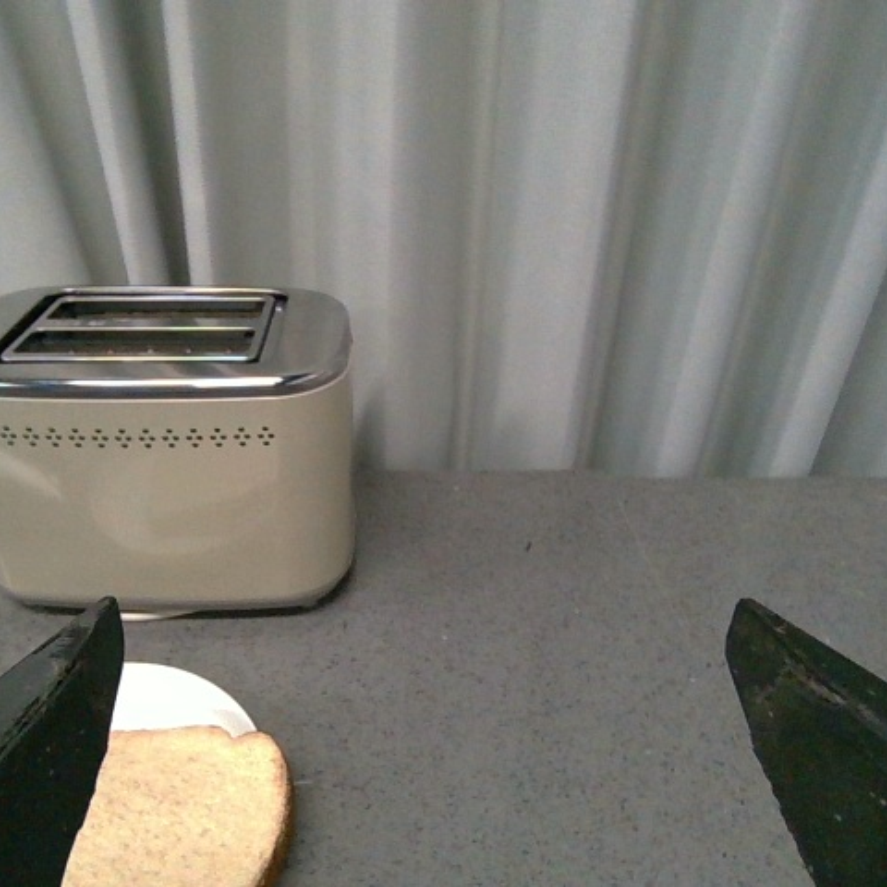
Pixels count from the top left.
(1) If the toaster slid a bit leftward in the camera's view, would the room between it and the gripper become larger or smaller?
Solution: Larger.
(2) If we cropped this photo down to only its left half, would the toaster still be in it?
Solution: Yes.
(3) To move the plate at (x=176, y=699) toward the frame edge it is already nearest, should the wrist yaw right or left?
Solution: Right.
